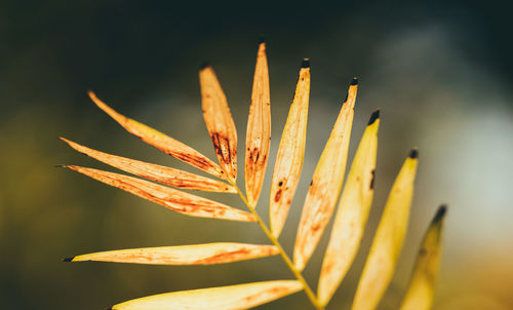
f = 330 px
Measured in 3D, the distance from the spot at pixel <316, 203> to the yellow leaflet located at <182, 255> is 2.8 inches.
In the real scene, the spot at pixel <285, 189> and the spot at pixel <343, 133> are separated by 1.6 inches, point to point.
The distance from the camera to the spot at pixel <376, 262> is 5.9 inches.
